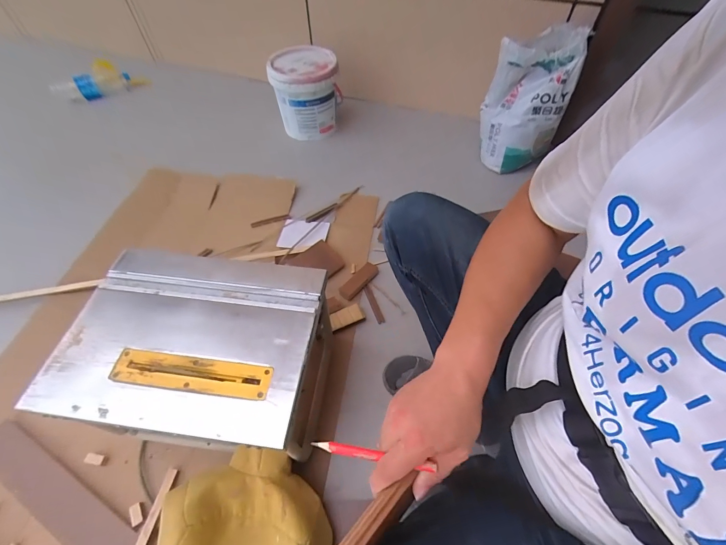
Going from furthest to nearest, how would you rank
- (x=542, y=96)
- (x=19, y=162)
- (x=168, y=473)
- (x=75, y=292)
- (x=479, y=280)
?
(x=19, y=162)
(x=542, y=96)
(x=75, y=292)
(x=168, y=473)
(x=479, y=280)

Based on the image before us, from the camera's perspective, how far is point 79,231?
1344 mm

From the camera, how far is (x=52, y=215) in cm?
127.5

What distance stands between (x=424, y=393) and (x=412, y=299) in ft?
0.819

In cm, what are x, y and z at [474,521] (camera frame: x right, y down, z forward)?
(12.3, 27.4, 37.6)

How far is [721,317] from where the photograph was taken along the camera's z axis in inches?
7.33

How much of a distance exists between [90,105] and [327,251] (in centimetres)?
160.3

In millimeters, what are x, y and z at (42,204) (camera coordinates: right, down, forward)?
(-1176, -251, 1249)

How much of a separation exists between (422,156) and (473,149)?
241 mm

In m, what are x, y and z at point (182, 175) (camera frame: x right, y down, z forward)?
(-0.616, -0.330, 1.162)

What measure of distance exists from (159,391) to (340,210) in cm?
75.9

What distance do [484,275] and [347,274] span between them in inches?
24.10

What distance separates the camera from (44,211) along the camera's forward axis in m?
1.260

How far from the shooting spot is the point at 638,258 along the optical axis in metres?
0.238

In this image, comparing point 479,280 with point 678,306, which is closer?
point 678,306

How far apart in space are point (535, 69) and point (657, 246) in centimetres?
110.8

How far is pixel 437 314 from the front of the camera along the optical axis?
0.566 meters

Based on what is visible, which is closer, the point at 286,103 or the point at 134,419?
the point at 134,419

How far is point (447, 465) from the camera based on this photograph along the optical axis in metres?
0.335

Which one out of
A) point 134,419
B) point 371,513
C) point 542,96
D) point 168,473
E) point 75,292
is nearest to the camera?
point 371,513

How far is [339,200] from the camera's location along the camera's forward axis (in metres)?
1.159

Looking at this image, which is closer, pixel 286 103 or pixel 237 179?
pixel 237 179

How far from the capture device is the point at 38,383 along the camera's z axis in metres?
0.517
